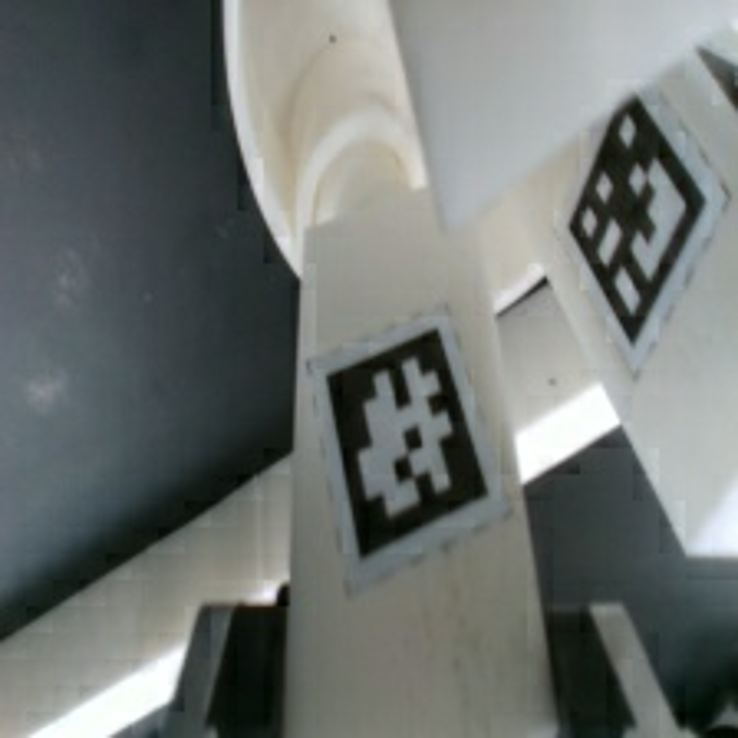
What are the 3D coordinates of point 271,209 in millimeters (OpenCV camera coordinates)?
(-24, -21, 123)

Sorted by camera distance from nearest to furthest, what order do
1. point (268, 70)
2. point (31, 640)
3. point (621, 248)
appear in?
point (621, 248) < point (268, 70) < point (31, 640)

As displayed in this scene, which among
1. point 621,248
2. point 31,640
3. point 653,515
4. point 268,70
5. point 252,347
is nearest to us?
point 621,248

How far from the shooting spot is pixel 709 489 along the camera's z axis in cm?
9.0

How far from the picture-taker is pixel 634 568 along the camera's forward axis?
32.0cm

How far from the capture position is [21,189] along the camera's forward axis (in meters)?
0.141

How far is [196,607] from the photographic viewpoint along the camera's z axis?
0.200 m

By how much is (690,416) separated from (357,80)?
0.082m

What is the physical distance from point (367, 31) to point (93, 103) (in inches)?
2.81

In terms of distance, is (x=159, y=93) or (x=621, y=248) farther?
(x=159, y=93)

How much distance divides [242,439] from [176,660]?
0.053 metres

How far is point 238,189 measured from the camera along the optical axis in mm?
154

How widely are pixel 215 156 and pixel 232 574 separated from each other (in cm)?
9.5

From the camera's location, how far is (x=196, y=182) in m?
0.150

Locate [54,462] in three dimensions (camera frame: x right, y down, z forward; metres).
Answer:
(-0.115, 0.020, 0.188)

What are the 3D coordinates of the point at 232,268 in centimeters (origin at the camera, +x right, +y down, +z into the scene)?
(-4.5, -1.7, 16.6)

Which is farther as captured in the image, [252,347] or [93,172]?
[252,347]

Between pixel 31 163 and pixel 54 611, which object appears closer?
pixel 31 163

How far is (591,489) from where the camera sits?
0.884 feet

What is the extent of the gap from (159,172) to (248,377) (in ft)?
0.180

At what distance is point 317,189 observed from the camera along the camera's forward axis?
0.411ft

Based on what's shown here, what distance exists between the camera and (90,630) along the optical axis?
8.40 inches

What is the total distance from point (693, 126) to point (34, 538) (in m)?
0.227
